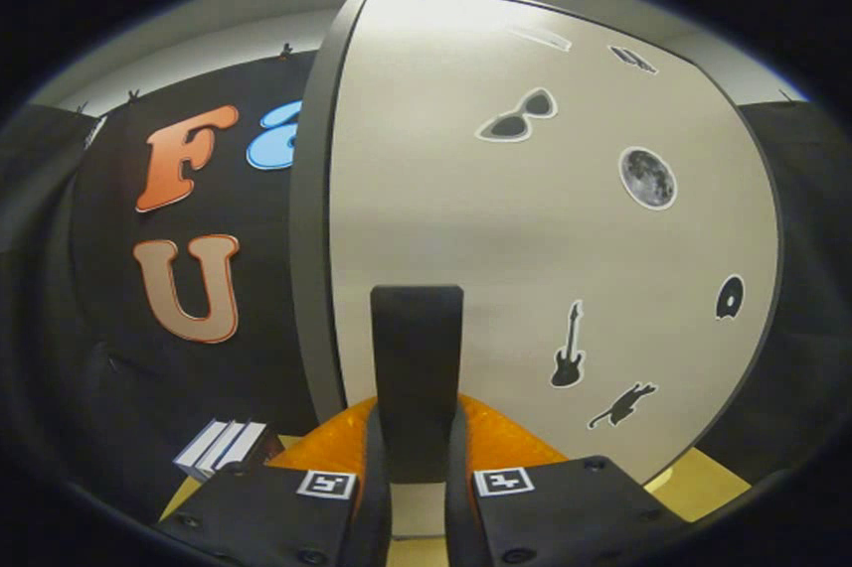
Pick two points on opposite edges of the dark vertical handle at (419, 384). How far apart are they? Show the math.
True span ≈ 3.0 cm
Endpoints: (377, 384), (457, 384)
Span in the image = 457 - 377 = 80 px
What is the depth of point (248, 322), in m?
0.608
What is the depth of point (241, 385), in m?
0.637
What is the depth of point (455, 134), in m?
0.139
